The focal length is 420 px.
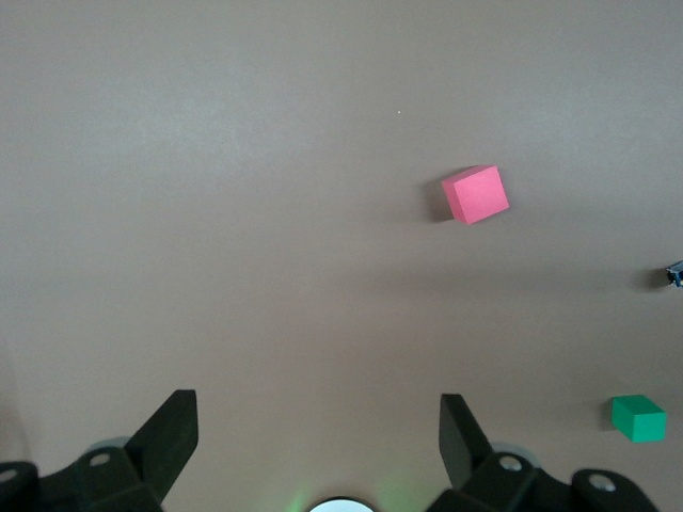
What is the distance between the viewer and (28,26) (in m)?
0.534

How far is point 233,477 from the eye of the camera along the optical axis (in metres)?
0.699

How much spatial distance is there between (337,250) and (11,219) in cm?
47.4

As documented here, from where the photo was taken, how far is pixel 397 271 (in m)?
0.620

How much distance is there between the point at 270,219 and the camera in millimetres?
599

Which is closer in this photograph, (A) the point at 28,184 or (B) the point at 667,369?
(A) the point at 28,184

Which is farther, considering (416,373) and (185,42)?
(416,373)

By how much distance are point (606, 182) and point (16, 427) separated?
996 mm

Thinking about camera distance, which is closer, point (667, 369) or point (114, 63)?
point (114, 63)

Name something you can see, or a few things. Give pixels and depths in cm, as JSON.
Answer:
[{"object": "red cube", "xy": [477, 193], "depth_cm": 53.6}]

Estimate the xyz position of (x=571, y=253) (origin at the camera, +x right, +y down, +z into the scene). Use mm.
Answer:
(341, -11, 619)

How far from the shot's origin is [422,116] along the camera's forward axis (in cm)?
57.0

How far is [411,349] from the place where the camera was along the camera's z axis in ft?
2.131

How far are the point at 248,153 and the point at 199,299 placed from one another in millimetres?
231

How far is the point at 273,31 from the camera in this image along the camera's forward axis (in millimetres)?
541

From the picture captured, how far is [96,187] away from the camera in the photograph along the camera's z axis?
0.584 meters

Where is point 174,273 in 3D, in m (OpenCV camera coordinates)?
(-0.254, 0.019, 0.615)

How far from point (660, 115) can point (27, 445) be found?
1097 millimetres
